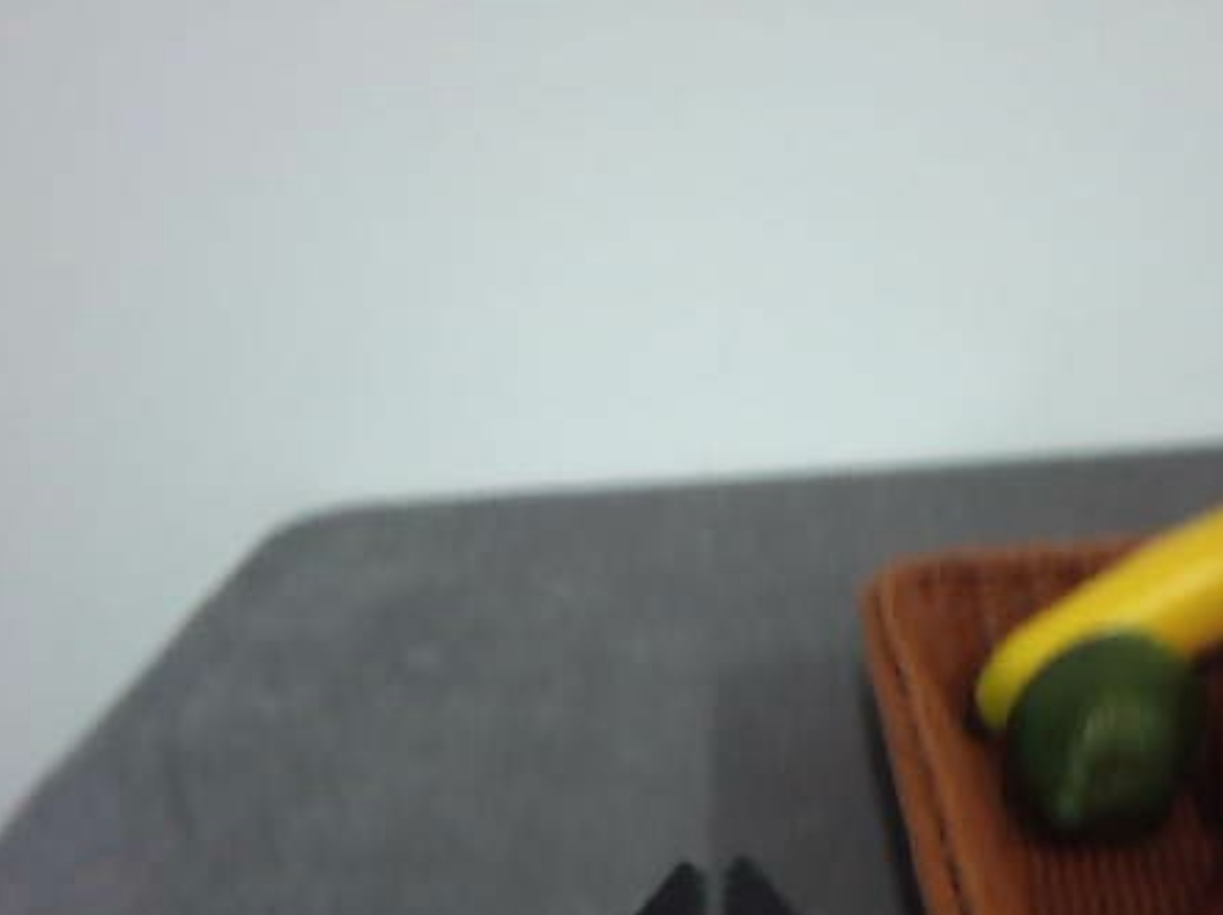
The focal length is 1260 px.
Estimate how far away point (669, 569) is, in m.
0.65
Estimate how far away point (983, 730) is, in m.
0.45
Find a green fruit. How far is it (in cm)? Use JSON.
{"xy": [1105, 727], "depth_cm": 37.3}
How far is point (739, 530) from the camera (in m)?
0.69
